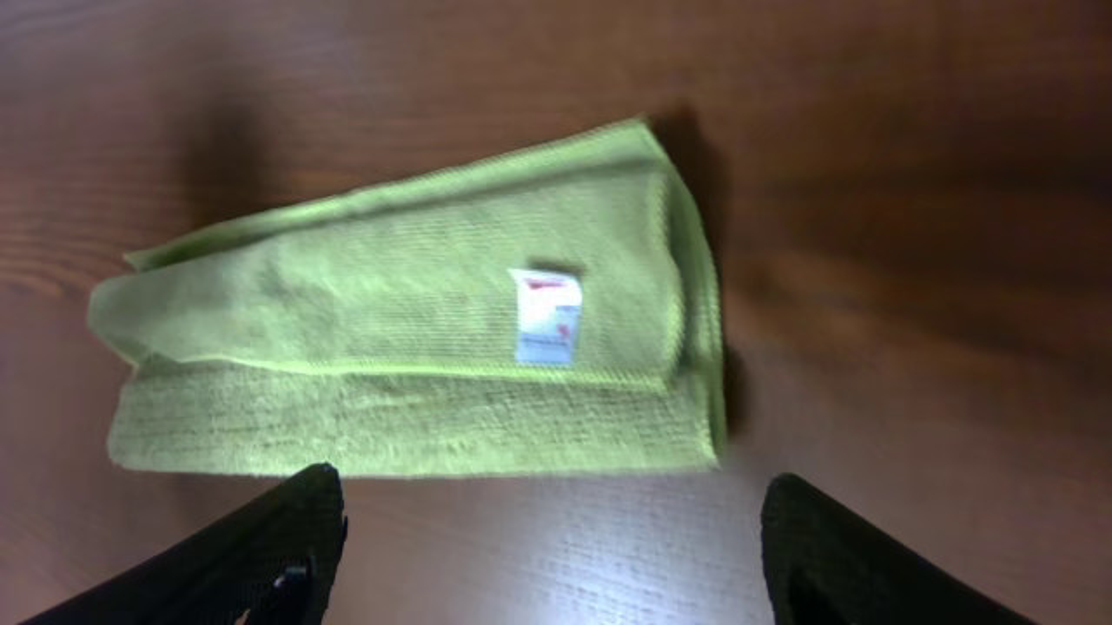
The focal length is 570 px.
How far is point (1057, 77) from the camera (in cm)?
14.6
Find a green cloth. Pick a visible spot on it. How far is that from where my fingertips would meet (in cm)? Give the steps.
Where the fingertips would meet: pixel (549, 517), depth ≈ 9.5 cm
Green cloth: pixel (310, 327), depth ≈ 23.7 cm
Ahead = object depth - fingertip depth = 23.7 - 9.5 = 14.2 cm
Right of the fingertips ≈ -10.1 cm
Down from the fingertips ≈ -2.8 cm
Distance = sqrt(ahead^2 + right^2 + down^2) = sqrt(14.2^2 + (-10.1)^2 + (-2.8)^2) = 17.6 cm
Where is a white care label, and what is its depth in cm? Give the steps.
Position in the image: (549, 294)
Edge pixels: (546, 273), (546, 363)
Size in pixels = 363 - 273 = 90 px
Physical size ≈ 3.1 cm
Distance from the camera = focal length * physical size / size in pixels = 570 * 3.1 / 90 = 19.6 cm
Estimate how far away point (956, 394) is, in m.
0.15
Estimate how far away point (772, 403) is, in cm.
17.1
